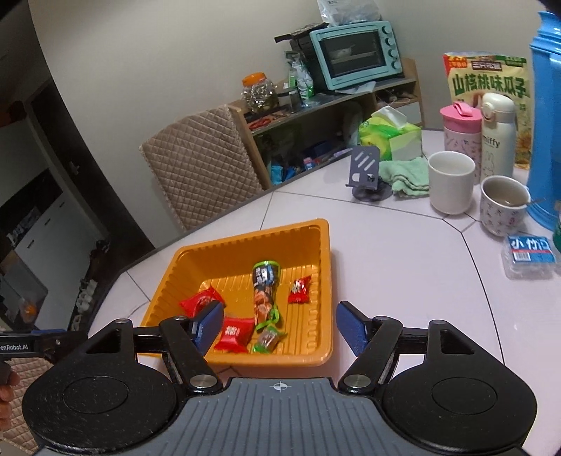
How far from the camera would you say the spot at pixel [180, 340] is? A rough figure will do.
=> 77mm
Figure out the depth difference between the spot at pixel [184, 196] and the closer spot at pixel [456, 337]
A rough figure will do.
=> 1068mm
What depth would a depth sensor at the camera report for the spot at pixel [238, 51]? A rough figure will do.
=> 1028mm
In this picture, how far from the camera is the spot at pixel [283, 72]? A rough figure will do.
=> 1147mm
